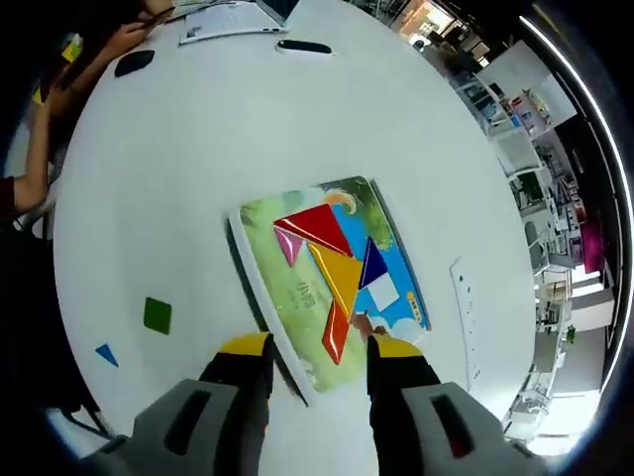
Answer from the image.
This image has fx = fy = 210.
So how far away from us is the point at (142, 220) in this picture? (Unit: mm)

approximately 164 mm

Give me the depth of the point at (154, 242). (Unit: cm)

approximately 16.6 cm

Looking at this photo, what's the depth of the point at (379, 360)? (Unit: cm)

approximately 8.3 cm

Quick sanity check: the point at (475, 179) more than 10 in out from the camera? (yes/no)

yes

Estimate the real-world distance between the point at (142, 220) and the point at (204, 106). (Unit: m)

approximately 0.174 m

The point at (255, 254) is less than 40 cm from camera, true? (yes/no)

yes

